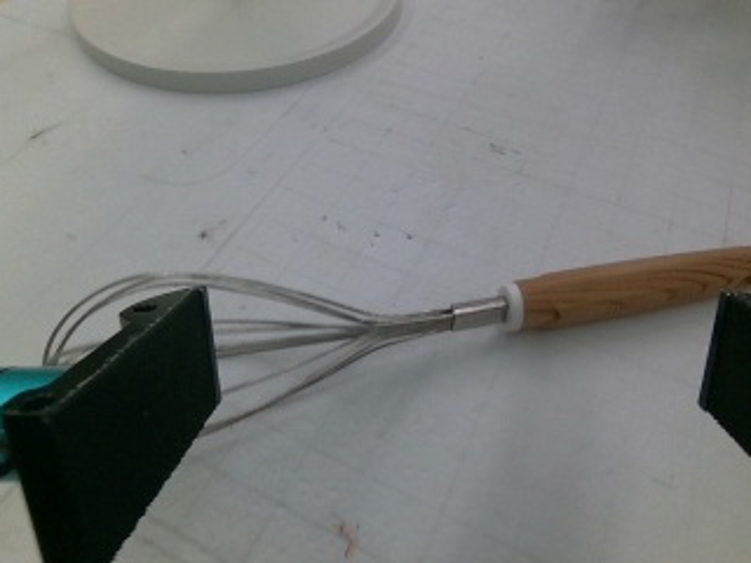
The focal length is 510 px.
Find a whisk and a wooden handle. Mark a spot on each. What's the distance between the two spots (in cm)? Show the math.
Whisk: pixel (559, 299), depth ≈ 18.2 cm
Wooden handle: pixel (604, 292), depth ≈ 18.5 cm
Gap in the image plane ≈ 1.8 cm
Depth gap = 18.5 − 18.2 = 0.3 cm
Total distance = √(gap in the image plane² + depth gap²) = √(1.8² + 0.3²) = 1.8 cm
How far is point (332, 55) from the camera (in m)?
0.289
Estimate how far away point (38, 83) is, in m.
0.284
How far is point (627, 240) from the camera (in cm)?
22.3
